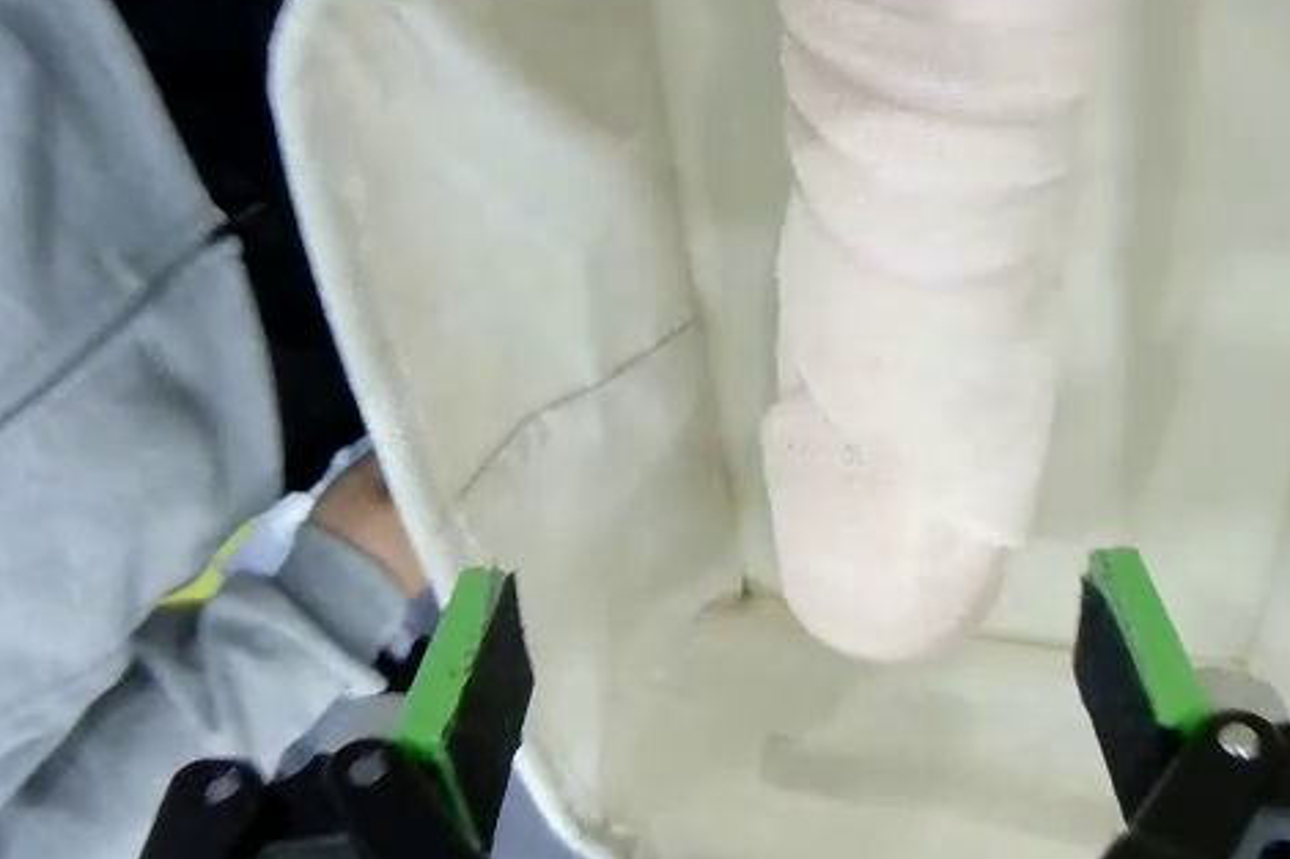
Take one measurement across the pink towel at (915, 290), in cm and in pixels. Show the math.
Real size ≈ 6.4 cm
Edges: (780, 286), (1054, 296)
Size in the image = sqrt((1054 - 780)^2 + (296 - 286)^2) = 274 px
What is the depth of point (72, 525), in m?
0.310
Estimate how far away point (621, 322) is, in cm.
27.5
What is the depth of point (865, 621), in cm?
26.4
